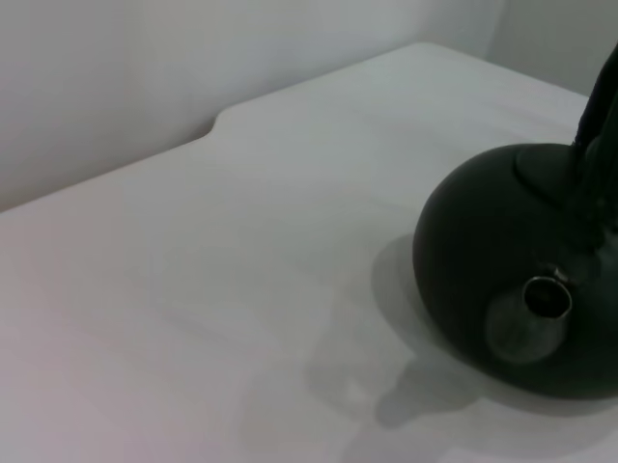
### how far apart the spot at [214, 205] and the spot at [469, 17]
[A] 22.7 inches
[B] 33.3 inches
[A] 22.7 inches

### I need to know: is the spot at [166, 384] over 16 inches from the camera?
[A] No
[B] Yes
[A] No

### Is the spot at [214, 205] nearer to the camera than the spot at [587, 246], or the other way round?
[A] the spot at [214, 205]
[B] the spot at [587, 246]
[B] the spot at [587, 246]

